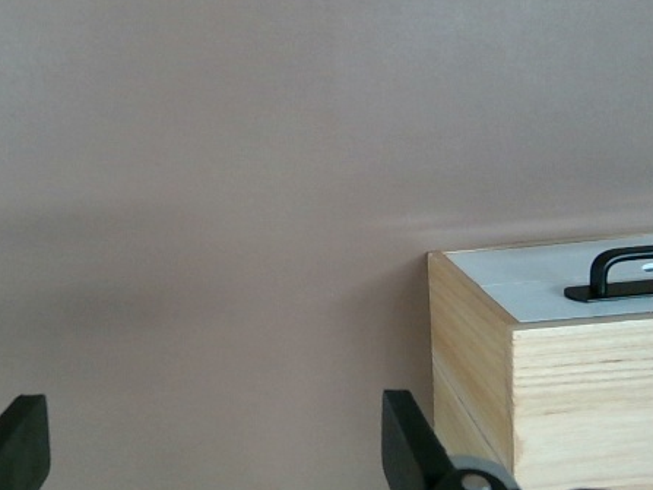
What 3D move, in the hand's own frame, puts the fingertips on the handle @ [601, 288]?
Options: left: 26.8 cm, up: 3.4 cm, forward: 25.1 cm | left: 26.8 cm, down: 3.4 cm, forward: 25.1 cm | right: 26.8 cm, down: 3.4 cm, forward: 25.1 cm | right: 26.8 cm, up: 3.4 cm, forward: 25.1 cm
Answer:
right: 26.8 cm, down: 3.4 cm, forward: 25.1 cm
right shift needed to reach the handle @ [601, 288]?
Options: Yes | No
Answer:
Yes
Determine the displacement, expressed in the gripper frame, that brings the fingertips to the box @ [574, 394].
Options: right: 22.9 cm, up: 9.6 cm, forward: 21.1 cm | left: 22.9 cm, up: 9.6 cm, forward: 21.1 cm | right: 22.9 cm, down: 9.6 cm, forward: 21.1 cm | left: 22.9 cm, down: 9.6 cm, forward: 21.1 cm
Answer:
right: 22.9 cm, down: 9.6 cm, forward: 21.1 cm
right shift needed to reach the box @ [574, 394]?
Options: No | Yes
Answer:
Yes
